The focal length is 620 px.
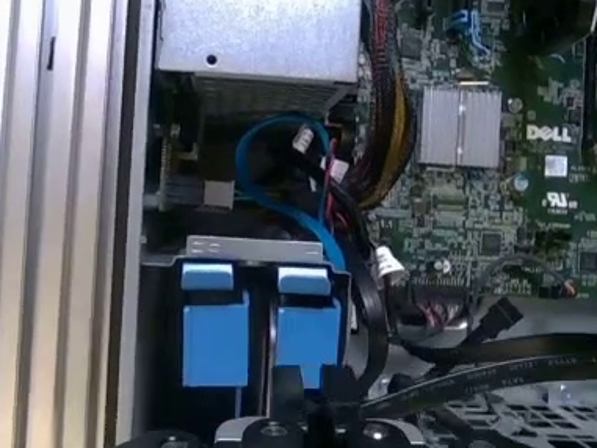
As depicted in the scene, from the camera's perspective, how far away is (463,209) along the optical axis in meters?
0.35

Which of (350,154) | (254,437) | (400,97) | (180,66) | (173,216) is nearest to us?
(254,437)

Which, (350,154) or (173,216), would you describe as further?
(350,154)

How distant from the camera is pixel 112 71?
1.135 feet

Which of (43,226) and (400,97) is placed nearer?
(400,97)

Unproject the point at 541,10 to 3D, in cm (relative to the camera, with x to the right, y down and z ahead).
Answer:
(11.9, -10.5, 30.5)

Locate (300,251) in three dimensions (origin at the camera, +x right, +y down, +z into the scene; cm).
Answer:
(0.0, 0.9, 20.1)

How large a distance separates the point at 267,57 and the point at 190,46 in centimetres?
2.4

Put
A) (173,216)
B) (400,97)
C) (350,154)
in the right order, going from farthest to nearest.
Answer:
(350,154)
(400,97)
(173,216)

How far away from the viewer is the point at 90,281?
0.34 metres

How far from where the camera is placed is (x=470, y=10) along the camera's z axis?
332mm

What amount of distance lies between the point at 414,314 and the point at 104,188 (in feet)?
0.61

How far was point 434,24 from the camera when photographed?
34.1cm

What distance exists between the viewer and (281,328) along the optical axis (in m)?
0.20

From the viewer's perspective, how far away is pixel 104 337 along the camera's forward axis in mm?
347

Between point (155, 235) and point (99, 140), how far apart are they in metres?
0.16

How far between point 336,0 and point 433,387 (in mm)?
121

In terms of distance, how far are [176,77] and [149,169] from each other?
0.03 m

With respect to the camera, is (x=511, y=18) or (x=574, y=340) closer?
(x=574, y=340)

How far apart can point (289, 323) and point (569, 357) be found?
0.08 metres

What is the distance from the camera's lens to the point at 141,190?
181 mm

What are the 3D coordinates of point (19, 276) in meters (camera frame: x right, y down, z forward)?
(-0.156, 0.029, 0.338)

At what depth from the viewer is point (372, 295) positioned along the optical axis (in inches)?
9.47
